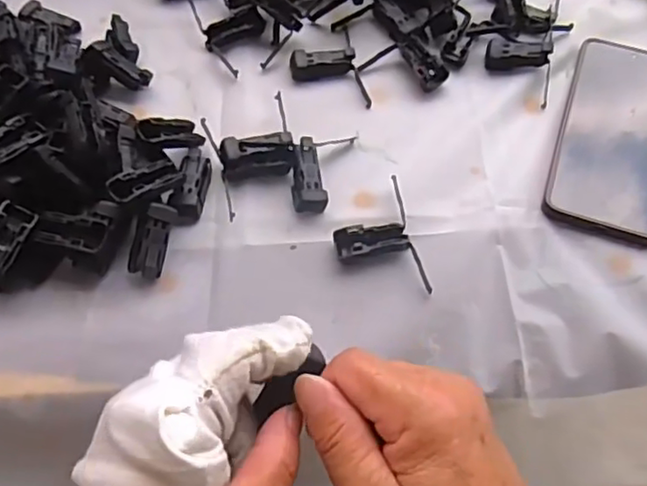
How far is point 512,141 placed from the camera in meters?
0.441

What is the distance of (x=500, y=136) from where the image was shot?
1.460 feet

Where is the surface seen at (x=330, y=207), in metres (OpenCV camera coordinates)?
(0.005, -0.024, 0.418)

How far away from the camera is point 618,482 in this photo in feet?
1.196

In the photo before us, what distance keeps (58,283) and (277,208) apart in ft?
0.475

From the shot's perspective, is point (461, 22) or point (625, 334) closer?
point (625, 334)

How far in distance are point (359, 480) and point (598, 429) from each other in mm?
199

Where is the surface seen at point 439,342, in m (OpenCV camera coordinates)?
(0.068, 0.059, 0.368)

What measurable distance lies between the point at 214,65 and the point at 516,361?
30.4cm

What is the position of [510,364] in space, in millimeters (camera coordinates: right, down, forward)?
(110, 71, 365)

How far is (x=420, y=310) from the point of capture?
37.6 cm

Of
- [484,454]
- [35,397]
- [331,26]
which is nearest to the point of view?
[484,454]

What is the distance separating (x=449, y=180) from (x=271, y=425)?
0.773 ft

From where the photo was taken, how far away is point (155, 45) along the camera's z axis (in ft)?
1.579

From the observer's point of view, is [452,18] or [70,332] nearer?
[70,332]

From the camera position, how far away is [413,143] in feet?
1.456

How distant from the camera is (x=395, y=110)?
46.0 centimetres

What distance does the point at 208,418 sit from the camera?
0.733 ft

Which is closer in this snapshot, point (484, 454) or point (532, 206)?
point (484, 454)

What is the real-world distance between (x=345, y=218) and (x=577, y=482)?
0.700 ft

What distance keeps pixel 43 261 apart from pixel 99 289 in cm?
4.1

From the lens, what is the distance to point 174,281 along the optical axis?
392 millimetres

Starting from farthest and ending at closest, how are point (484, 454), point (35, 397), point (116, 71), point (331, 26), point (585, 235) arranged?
point (331, 26) → point (116, 71) → point (585, 235) → point (35, 397) → point (484, 454)
